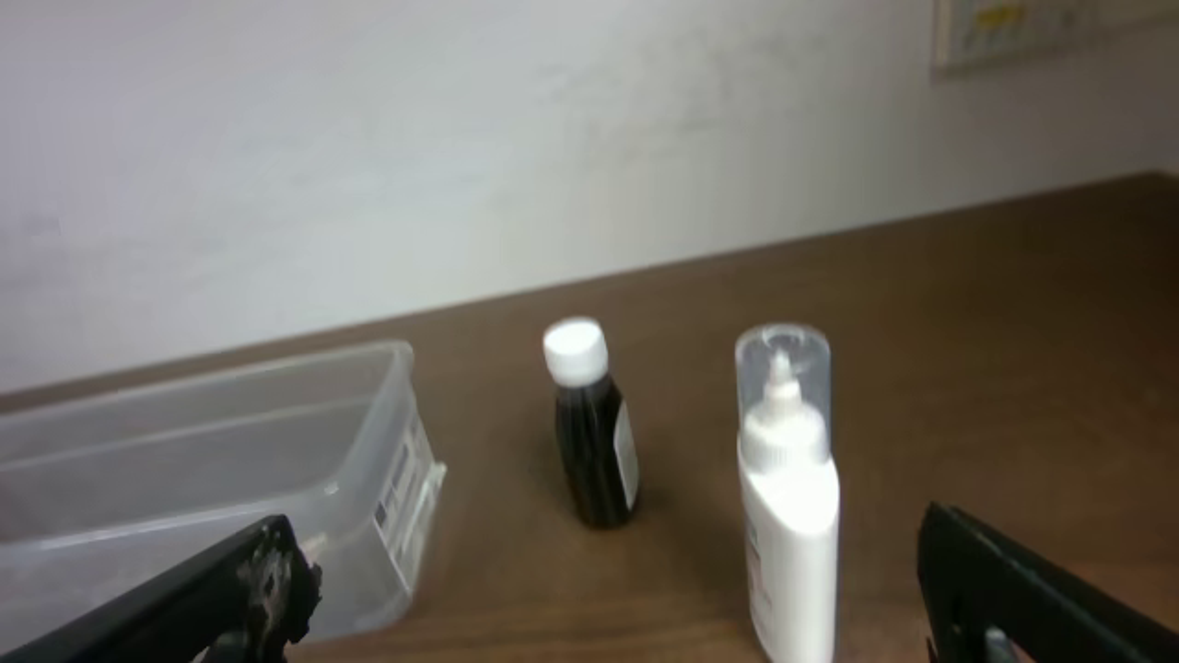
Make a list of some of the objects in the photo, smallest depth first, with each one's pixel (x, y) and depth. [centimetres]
1. white plastic bottle: [789, 477], 19.2 cm
2. black bottle: [594, 435], 29.9 cm
3. clear plastic container: [100, 496], 40.4 cm

